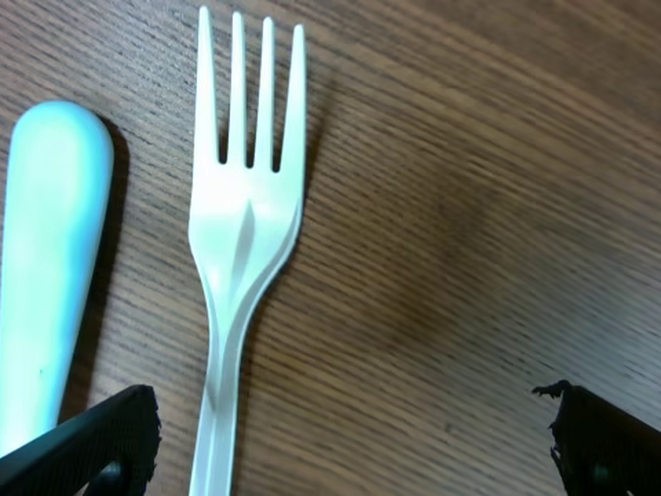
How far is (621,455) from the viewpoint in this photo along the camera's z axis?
69 millimetres

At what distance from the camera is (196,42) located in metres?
0.110

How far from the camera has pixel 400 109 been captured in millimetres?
113

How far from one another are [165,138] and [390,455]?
0.347 feet

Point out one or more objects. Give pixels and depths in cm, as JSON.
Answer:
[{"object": "pale handle", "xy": [50, 248], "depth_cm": 11.0}]

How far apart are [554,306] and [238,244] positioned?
0.088 m

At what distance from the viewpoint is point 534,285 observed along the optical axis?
0.120 metres

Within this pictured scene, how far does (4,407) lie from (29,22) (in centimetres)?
9.2

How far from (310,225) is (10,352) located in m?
0.078

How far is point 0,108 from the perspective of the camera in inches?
4.45

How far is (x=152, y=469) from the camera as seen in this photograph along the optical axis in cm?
9.6

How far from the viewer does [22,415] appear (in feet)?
0.370

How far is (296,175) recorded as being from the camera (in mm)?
113

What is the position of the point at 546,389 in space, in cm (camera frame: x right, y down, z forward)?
(6.2, 4.1, 12.5)

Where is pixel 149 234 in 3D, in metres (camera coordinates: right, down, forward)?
(-0.046, -0.003, 0.118)
